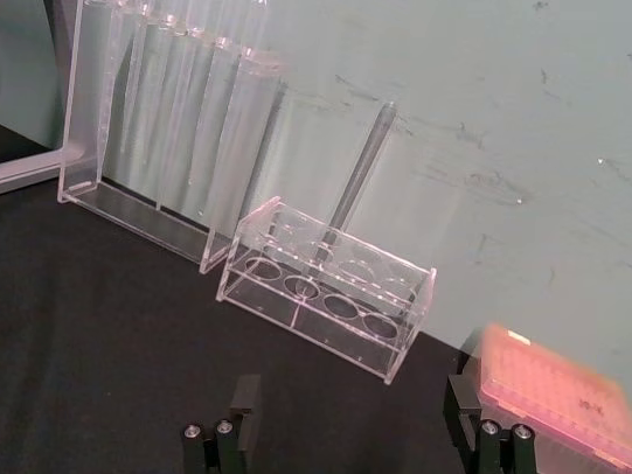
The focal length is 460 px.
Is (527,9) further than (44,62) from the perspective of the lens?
No

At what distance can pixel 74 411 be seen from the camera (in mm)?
252

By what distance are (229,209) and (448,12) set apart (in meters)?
0.23

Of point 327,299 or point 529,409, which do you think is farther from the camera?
point 327,299

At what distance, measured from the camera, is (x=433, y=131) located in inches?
14.54

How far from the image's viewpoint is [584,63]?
0.32 meters

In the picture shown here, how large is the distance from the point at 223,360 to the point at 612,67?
1.117 ft

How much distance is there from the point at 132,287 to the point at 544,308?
34.1 cm

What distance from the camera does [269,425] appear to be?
0.28 meters

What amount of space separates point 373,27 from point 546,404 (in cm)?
30.8

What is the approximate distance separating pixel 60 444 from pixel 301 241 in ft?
0.81

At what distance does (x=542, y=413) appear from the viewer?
0.31 metres

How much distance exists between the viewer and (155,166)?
46.7 cm

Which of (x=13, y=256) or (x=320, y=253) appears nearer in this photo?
(x=13, y=256)

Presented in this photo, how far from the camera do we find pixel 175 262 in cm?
39.9

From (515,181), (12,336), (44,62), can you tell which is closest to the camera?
(12,336)

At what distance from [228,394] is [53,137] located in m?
0.37

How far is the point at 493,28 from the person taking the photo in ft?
1.08

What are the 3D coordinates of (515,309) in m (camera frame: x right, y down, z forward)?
(0.177, 0.065, 0.399)

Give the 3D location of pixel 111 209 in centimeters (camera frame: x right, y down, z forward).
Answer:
(-18.8, -2.5, 42.9)

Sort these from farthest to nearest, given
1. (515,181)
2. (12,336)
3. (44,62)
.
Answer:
(44,62) → (515,181) → (12,336)

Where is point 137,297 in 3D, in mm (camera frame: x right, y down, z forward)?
(-133, 45, 345)

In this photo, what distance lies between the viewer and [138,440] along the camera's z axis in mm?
250
